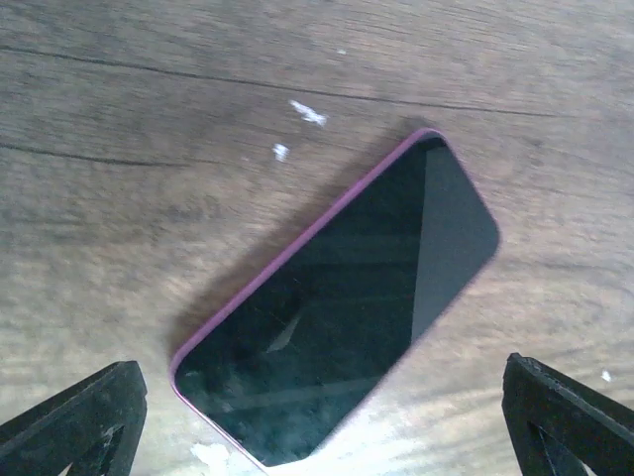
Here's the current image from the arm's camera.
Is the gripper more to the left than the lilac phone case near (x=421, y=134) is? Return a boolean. True
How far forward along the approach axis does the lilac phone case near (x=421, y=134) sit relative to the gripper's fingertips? It's 98 mm.
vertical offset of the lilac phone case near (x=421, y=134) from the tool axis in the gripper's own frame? Shift 43 mm up.
